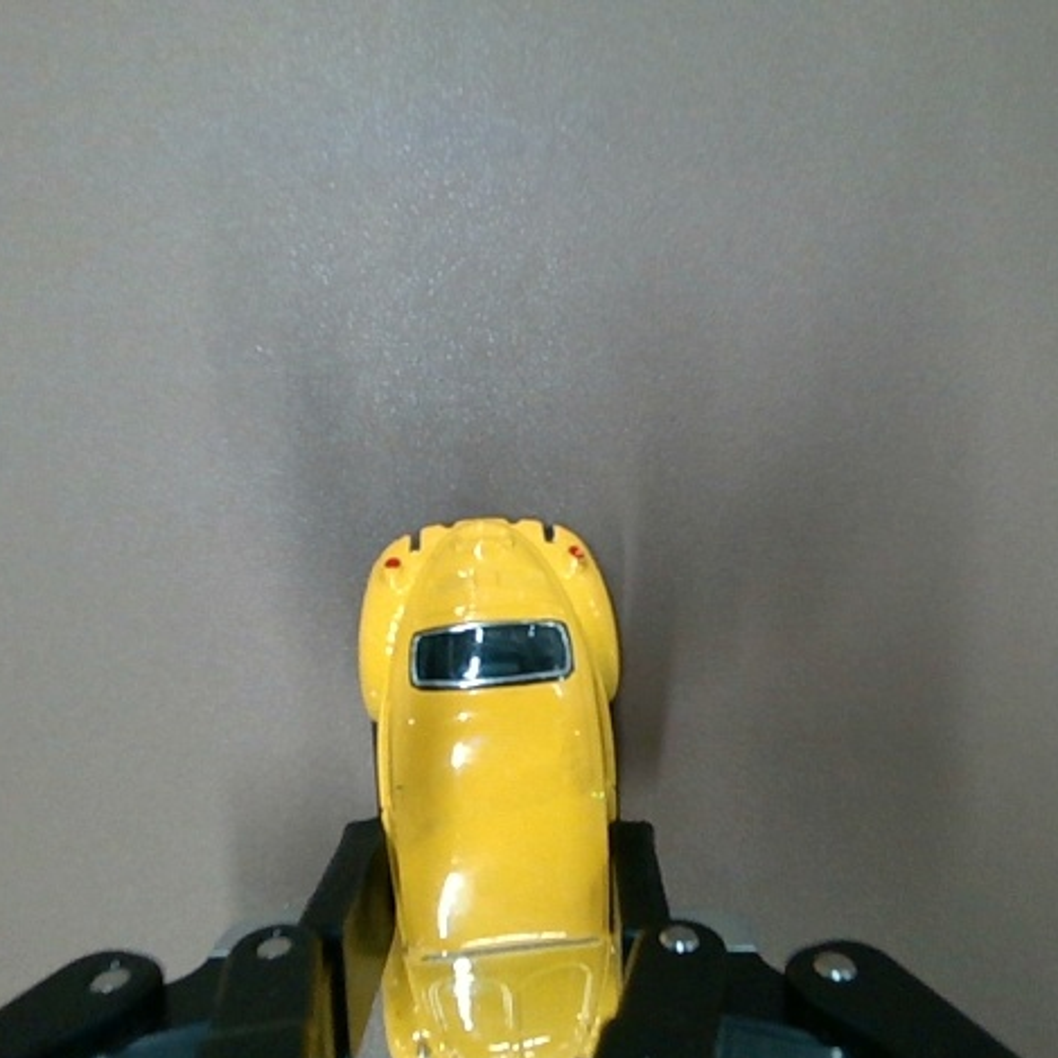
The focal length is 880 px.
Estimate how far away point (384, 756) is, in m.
0.15
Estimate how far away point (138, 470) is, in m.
0.17
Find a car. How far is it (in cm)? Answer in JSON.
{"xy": [490, 630], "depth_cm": 15.0}
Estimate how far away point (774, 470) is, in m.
0.17
